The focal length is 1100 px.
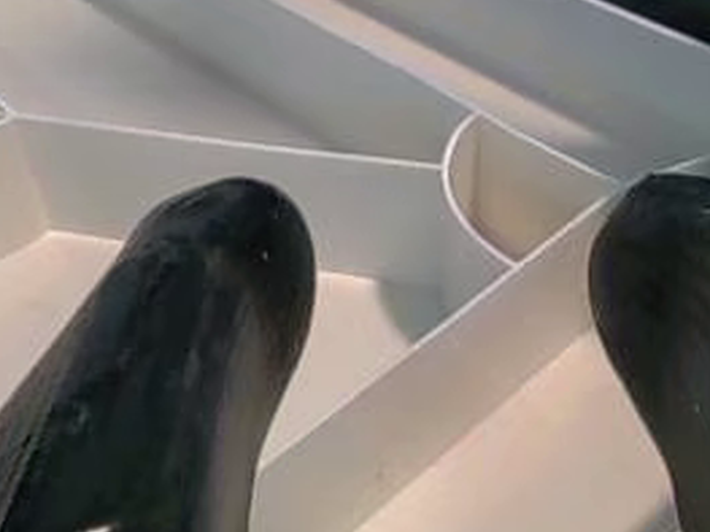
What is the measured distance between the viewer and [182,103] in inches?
10.36

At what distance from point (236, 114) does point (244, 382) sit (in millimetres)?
181

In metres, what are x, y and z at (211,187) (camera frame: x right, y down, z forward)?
(-0.013, -0.007, 0.098)

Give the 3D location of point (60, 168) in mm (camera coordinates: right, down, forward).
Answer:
(-58, -19, 216)

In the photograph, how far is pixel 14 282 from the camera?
22.4cm

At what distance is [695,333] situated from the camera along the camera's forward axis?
0.272ft

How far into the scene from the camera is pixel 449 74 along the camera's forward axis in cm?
24.9

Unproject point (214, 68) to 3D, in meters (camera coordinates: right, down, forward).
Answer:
(-0.035, -0.049, 0.268)

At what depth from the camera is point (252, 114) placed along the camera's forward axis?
25.3cm

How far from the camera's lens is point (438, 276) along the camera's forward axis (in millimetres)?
196

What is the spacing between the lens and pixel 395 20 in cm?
26.4

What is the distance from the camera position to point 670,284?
0.087 meters

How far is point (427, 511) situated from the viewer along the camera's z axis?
170 mm
